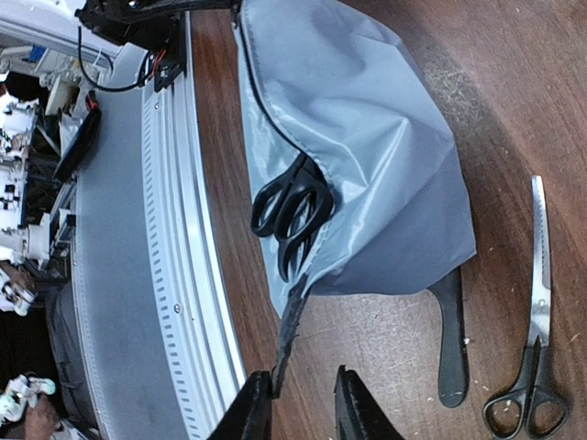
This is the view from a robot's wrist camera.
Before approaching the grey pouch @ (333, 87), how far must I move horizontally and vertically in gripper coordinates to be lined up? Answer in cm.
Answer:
right: 1.4; up: 8.8
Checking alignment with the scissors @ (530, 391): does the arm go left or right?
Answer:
right
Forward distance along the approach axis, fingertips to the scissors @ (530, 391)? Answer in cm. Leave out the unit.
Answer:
0.9
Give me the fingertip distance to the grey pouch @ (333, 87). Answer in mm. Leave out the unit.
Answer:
119
